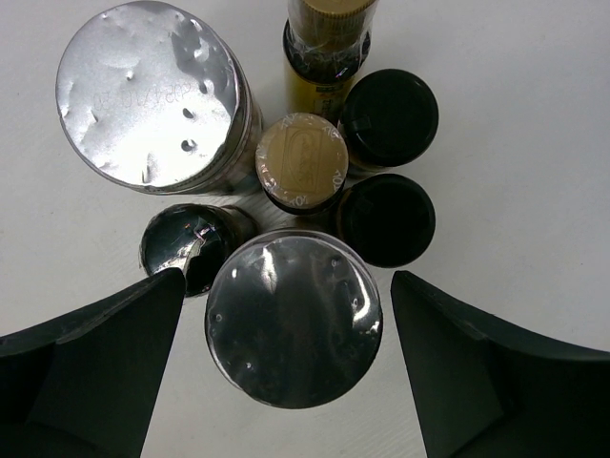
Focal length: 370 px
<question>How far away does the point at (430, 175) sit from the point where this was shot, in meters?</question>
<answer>Approx. 0.259 m.</answer>
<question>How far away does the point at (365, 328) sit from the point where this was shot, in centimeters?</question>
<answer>Approx. 11.4 cm.</answer>
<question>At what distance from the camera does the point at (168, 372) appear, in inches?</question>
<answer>Approx. 10.7 in.</answer>
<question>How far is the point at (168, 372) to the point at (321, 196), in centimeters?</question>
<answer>Approx. 22.1 cm.</answer>
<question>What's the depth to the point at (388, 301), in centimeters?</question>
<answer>Approx. 26.6 cm.</answer>
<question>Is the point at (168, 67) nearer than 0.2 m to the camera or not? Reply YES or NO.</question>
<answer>YES.</answer>
